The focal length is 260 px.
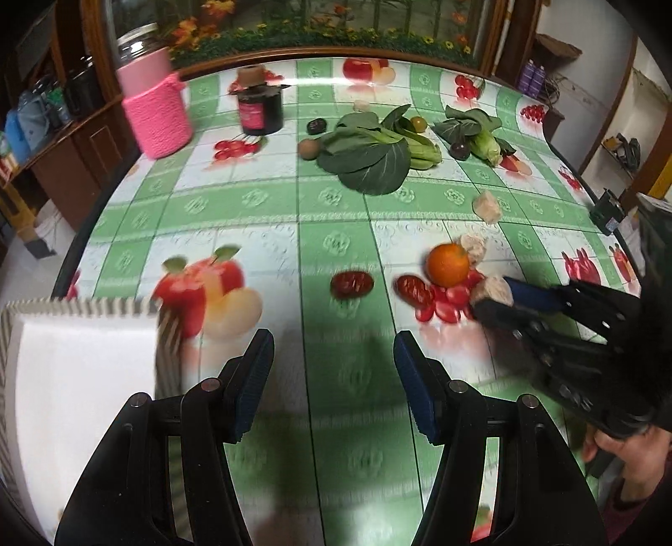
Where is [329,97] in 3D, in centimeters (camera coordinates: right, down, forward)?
(-0.6, -28.5, 34.6)

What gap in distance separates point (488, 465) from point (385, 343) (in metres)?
0.114

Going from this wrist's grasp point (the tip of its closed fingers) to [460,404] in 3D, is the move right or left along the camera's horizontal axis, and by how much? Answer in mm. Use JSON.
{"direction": "right", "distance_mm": 40}

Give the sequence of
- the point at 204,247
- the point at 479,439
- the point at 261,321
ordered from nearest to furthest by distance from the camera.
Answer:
the point at 479,439 → the point at 261,321 → the point at 204,247

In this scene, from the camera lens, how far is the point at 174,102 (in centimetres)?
21.8

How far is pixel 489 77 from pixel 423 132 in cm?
26.2

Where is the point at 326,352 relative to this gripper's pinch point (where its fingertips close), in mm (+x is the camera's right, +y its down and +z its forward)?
(-3, 12, 21)

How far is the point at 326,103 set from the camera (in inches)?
13.45

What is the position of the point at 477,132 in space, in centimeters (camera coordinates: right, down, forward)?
(18.6, -18.3, 25.9)

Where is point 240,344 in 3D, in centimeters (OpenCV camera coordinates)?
(-5.7, 4.4, 15.1)

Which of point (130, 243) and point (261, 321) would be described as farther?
point (130, 243)

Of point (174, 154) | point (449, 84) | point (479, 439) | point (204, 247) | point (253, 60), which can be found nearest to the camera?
point (479, 439)

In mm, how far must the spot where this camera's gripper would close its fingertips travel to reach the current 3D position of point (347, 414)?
46

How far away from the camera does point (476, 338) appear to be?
15.8 cm

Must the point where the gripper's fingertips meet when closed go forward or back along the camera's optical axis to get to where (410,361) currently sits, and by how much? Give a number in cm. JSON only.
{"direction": "back", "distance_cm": 3.7}

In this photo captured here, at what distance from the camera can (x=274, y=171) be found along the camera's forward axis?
240mm

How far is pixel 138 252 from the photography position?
0.183m

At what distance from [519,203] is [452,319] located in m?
0.199

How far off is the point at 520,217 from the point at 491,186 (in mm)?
52

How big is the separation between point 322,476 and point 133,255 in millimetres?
226

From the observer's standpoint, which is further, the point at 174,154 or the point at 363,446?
the point at 174,154

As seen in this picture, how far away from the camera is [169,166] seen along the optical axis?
0.823 ft

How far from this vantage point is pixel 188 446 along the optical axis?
0.048m

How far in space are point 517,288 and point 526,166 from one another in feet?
0.959

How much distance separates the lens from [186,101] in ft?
1.081

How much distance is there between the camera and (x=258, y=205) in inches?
8.40

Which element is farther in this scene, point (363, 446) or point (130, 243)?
point (130, 243)
